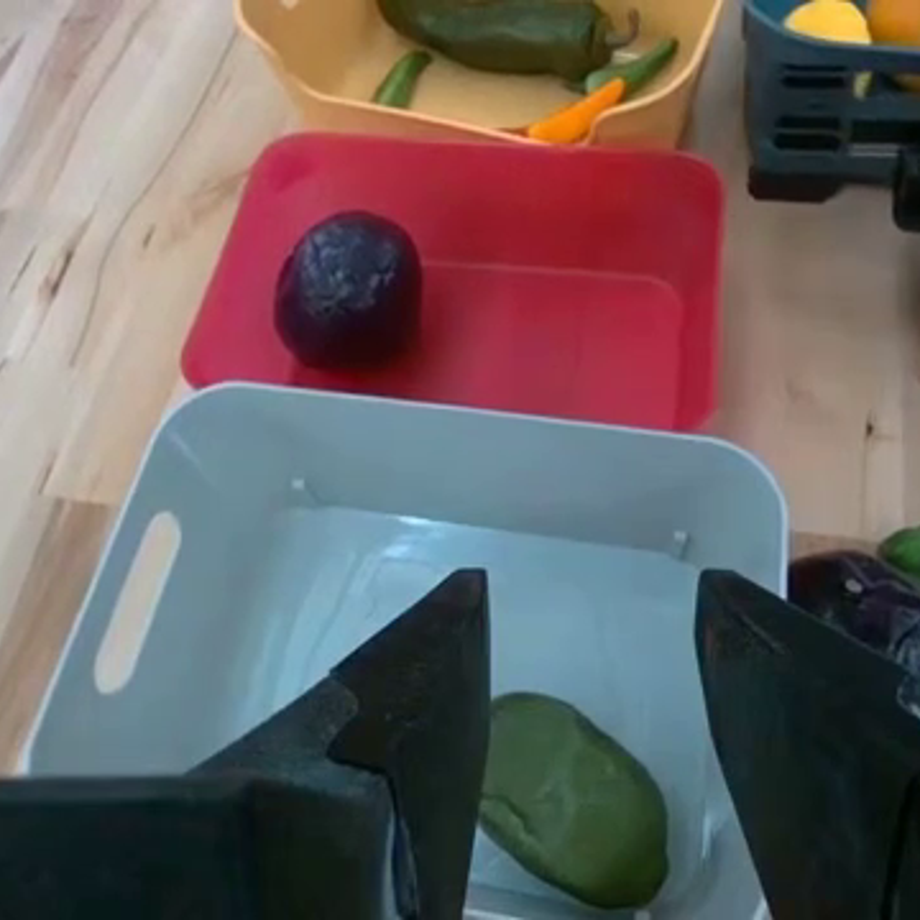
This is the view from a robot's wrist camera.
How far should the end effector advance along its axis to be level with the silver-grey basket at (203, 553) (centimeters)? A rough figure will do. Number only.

16

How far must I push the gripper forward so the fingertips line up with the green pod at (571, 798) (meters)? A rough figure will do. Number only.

0.09

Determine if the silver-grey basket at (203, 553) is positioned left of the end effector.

Yep

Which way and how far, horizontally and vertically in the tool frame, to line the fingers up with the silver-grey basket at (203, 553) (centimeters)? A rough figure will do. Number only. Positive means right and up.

(-12, -7)

